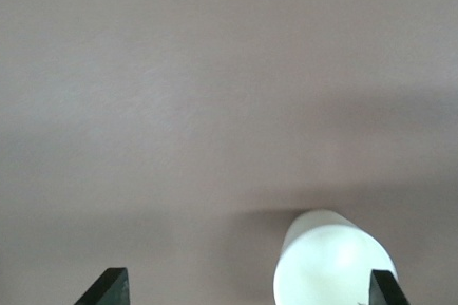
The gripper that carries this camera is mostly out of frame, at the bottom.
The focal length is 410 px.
Is the cup within a radius of 20 cm around the gripper fingertips?
Yes.
